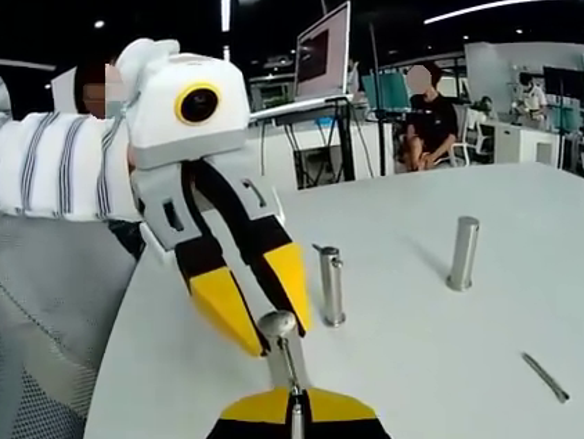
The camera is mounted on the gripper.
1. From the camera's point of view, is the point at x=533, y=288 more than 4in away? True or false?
True
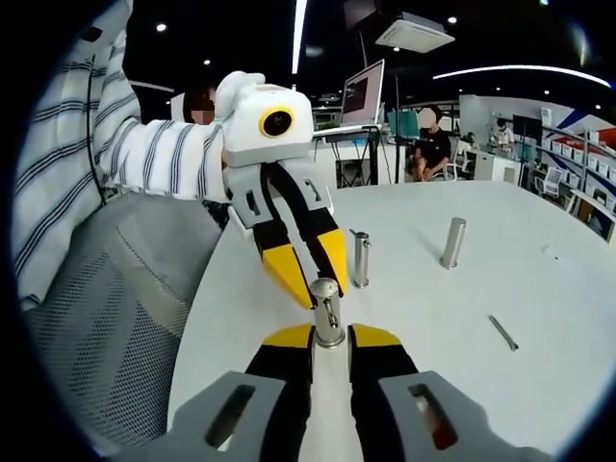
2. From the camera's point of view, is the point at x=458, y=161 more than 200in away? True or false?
False
